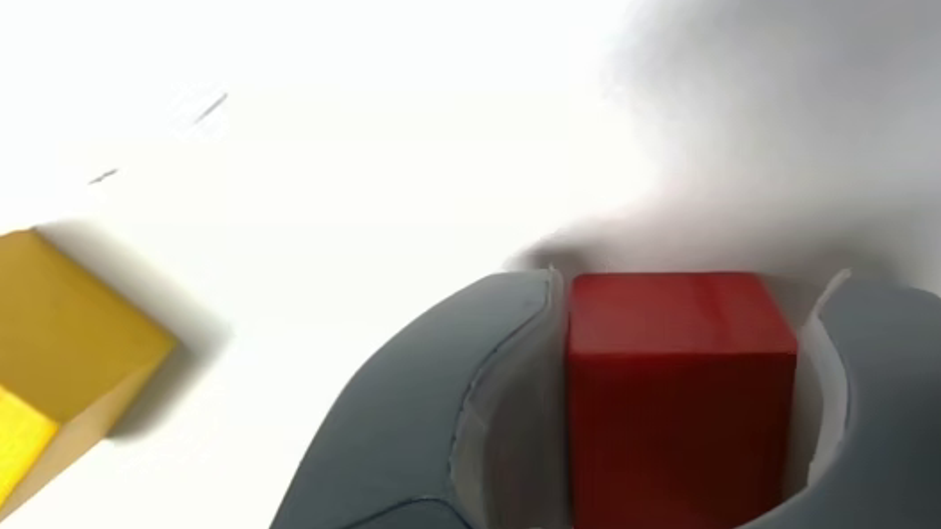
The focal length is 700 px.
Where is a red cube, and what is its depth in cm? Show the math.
Position in the image: (681, 358)
Edge pixels: (569, 406), (790, 406)
Apparent size = 790 - 569 = 221 px
Physical size ~ 3.6 cm
Depth = focal length * physical size / apparent size = 700 * 3.6 / 221 = 11.4 cm
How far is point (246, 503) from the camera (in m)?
0.185
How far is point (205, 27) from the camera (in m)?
0.136
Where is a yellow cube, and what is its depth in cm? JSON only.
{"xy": [79, 349], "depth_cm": 14.3}
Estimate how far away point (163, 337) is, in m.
0.162
